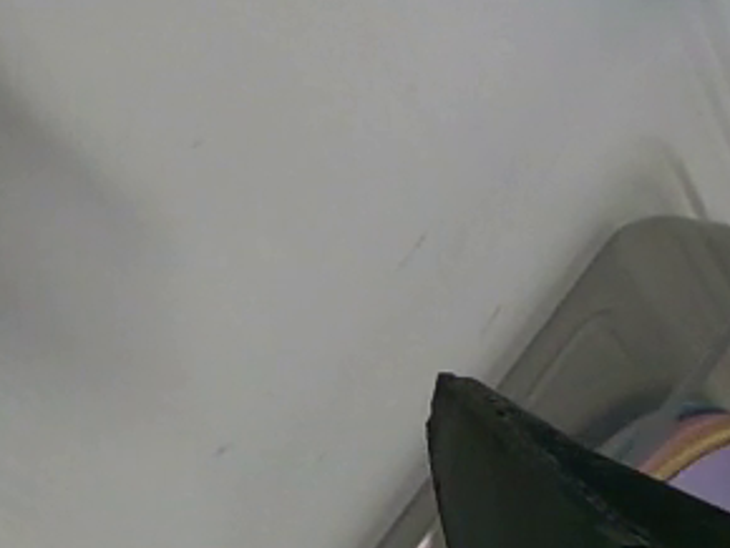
depth of the spot at pixel column 635, row 488 = 10.2 cm
measured depth of the spot at pixel column 270, row 38 = 29.8 cm
the spot at pixel column 444, row 443 range from camera = 14.2 cm
closer: the spot at pixel column 220, row 36 or the spot at pixel column 532, row 272 = The spot at pixel column 220, row 36
line length the spot at pixel column 220, row 36 to the spot at pixel column 222, row 446 = 14.3 cm
range to the spot at pixel column 222, row 446 = 34.5 cm
